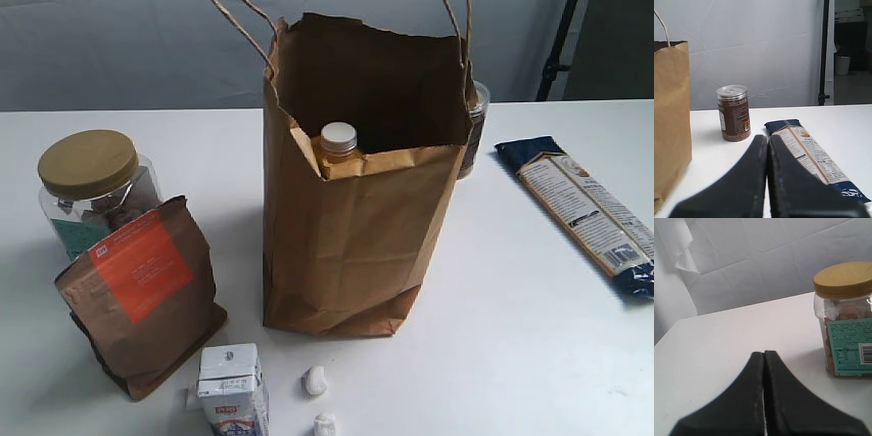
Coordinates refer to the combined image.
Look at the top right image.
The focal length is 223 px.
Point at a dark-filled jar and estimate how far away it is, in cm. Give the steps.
Position in the image: (734, 114)
Endpoints: (731, 85), (737, 141)
Apparent size = √((737 − 731)² + (141 − 85)²) = 56 px
Physical size ≈ 14.0 cm
Distance = focal length × physical size / apparent size = 223 × 14.0 / 56 = 55.8 cm
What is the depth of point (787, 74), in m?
0.940
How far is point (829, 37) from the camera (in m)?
0.883
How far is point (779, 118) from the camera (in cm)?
64.5
